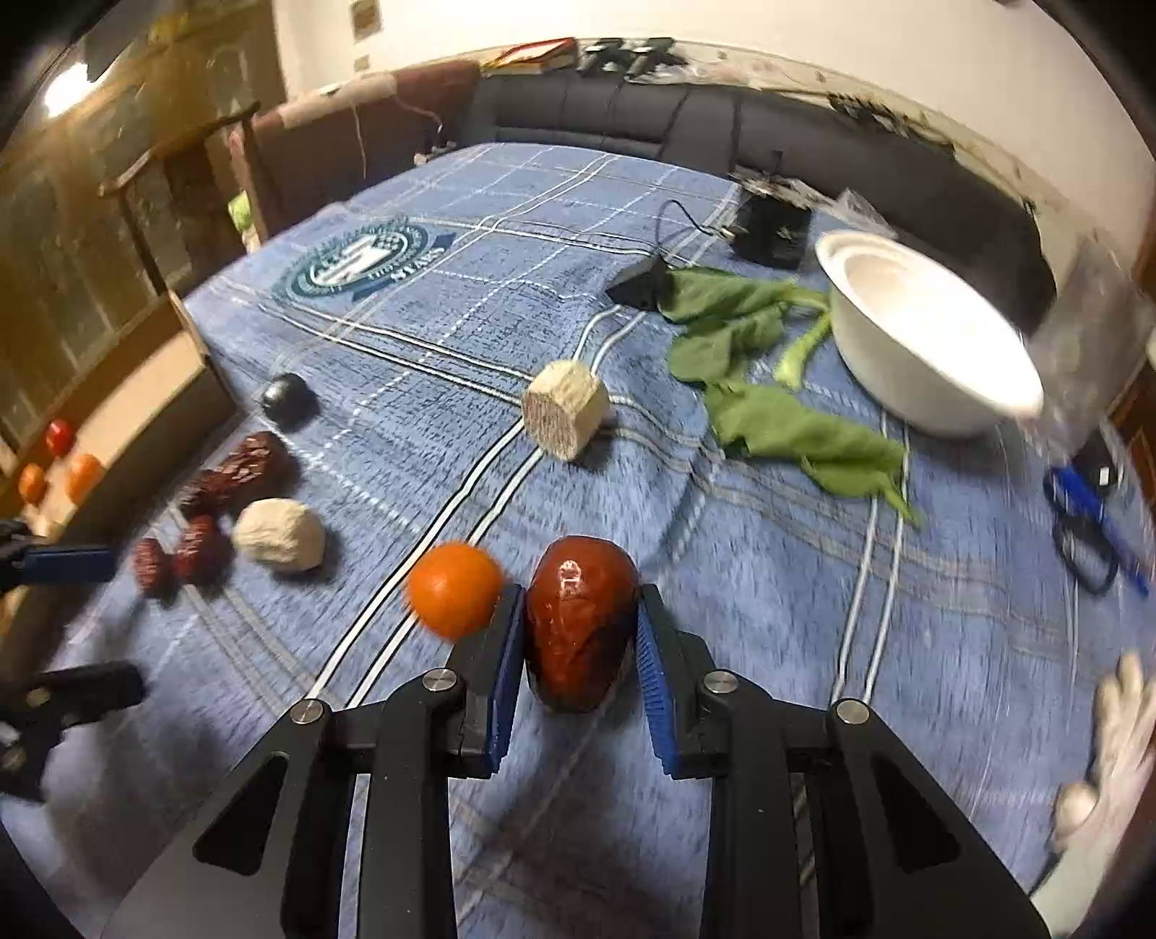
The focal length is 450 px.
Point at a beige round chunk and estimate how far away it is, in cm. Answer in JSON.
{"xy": [563, 402], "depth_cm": 15.0}
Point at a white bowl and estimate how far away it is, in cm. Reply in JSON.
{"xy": [889, 331], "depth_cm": 14.0}
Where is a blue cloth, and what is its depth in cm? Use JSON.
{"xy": [427, 474], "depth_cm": 16.6}
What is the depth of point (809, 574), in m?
0.138
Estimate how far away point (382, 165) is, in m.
1.141
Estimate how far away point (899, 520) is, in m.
0.148
